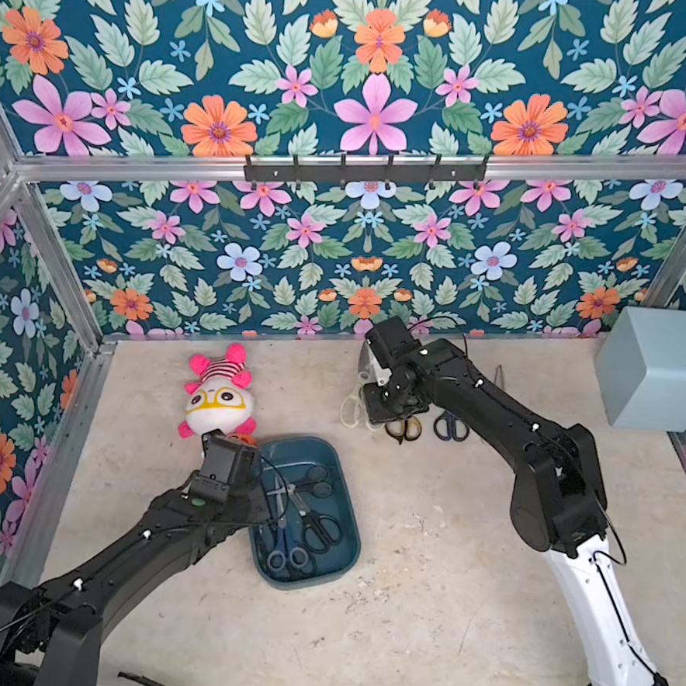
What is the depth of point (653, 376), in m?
0.96
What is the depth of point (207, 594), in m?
0.89
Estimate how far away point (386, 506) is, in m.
0.99
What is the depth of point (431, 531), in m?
0.95
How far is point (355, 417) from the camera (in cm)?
100.5
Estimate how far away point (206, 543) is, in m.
0.65
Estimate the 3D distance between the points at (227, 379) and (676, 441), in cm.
88.6
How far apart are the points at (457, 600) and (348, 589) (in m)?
0.17
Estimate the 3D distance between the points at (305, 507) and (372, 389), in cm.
23.1
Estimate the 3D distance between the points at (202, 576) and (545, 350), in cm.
83.9
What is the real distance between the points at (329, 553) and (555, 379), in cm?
59.8
